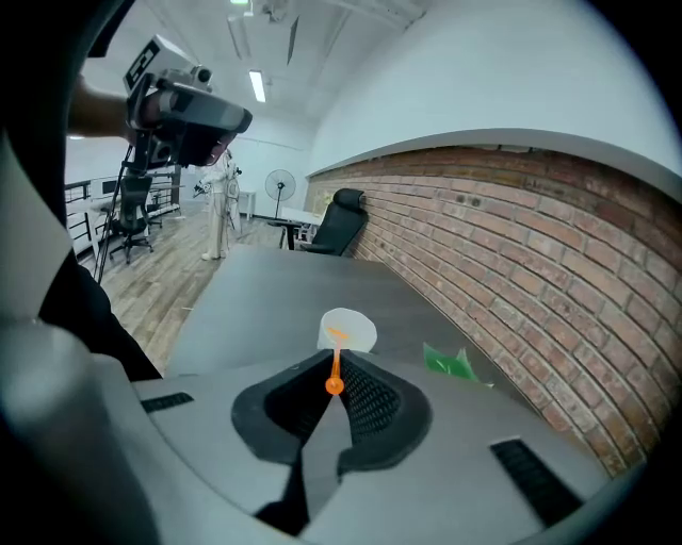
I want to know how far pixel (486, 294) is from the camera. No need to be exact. About 43 centimetres from the camera.
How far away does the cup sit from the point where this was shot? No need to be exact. Close to 31 centimetres.
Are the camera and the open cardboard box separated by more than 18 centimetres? No open cardboard box in view, so I can't say.
